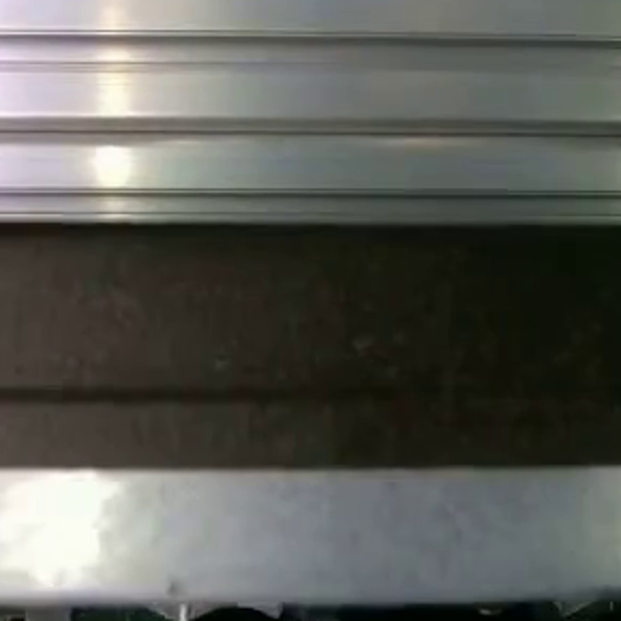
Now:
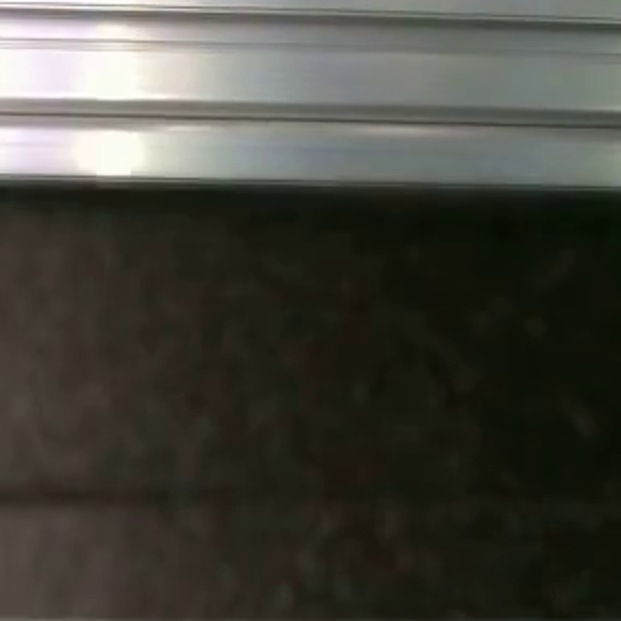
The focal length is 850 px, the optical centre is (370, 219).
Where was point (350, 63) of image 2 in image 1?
[359, 86]
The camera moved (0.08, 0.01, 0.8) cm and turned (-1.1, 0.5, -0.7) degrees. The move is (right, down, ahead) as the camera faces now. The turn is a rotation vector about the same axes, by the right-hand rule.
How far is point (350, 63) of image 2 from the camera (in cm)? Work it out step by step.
Match in image 1: (359, 86)
Lens distortion: small
Corrected for the turn = (359, 86) rotated by (1.1, -0.5, 0.7) degrees = (353, 69)
Shift in y = 69 - 63 = 6 px, too small to triangulate
Depth ~ 21.1 cm
